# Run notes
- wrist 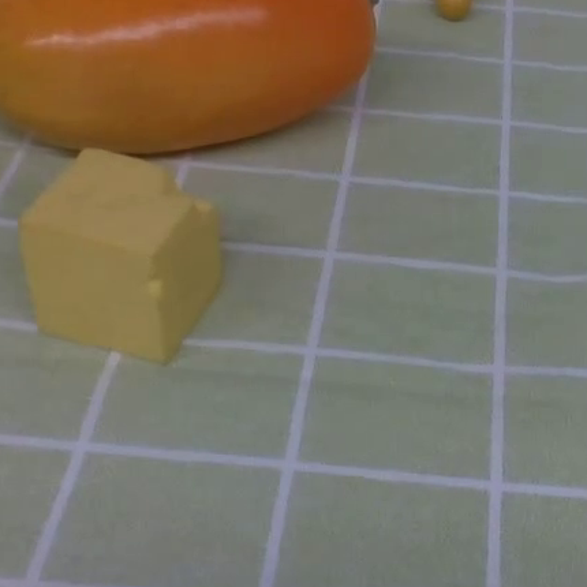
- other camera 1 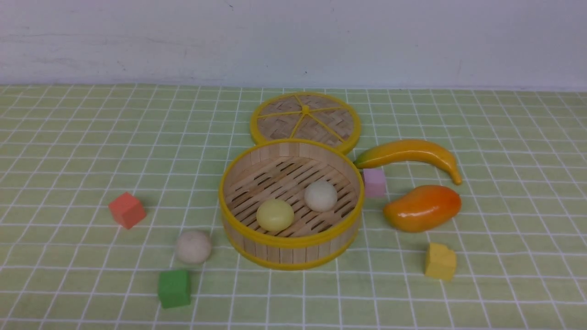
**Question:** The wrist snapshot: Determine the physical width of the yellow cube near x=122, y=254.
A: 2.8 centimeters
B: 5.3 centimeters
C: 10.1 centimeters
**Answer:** B

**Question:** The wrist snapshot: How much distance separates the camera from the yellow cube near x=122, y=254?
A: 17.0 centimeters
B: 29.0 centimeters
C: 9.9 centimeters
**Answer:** B

